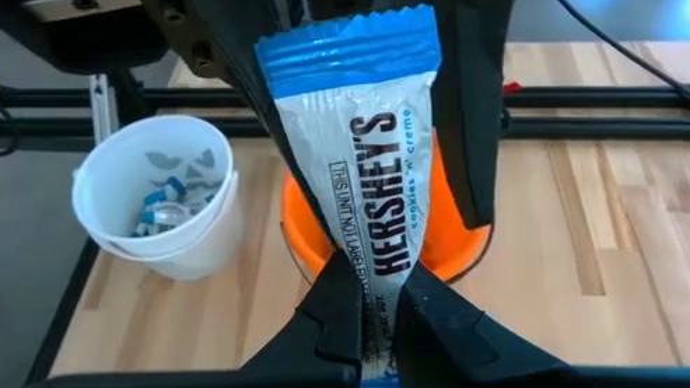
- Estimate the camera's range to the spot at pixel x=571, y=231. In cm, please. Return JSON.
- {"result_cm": 48.4}
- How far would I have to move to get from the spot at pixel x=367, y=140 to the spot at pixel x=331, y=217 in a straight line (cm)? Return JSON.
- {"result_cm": 1.8}
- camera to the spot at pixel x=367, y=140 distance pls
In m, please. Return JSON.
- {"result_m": 0.085}
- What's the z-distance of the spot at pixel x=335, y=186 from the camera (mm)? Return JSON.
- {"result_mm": 89}
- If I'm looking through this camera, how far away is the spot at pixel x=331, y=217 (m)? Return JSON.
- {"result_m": 0.092}
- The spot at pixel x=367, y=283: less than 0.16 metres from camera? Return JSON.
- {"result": true}
